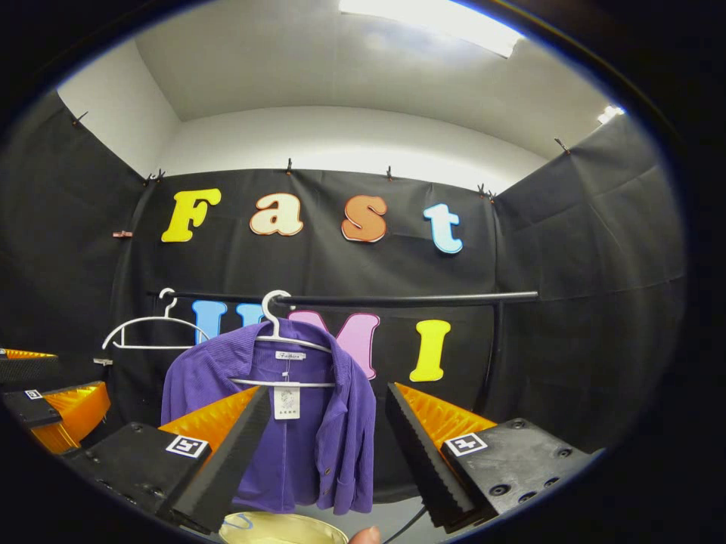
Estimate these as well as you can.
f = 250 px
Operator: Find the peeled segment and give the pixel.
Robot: peeled segment not found
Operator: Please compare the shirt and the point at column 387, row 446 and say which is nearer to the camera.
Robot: shirt
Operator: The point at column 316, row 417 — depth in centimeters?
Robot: 38.2
